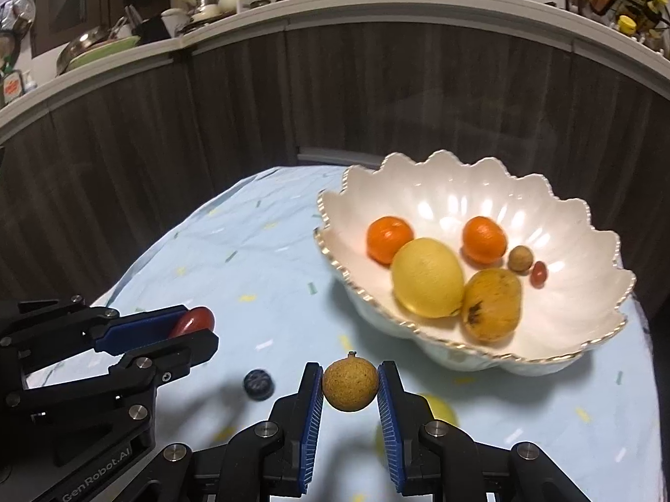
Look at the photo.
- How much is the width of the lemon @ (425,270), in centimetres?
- 5.2 cm
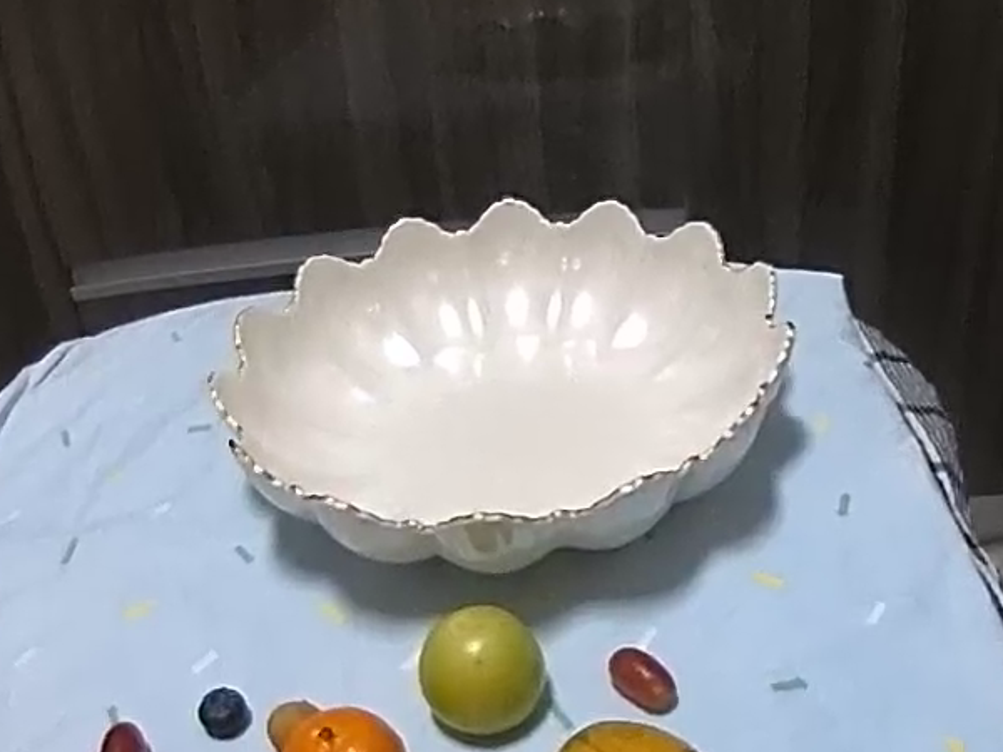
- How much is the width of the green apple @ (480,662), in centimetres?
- 4.7 cm
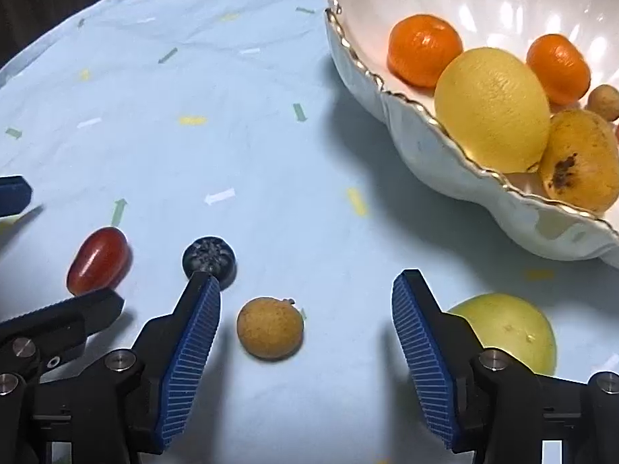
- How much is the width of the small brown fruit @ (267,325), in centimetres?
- 2.3 cm
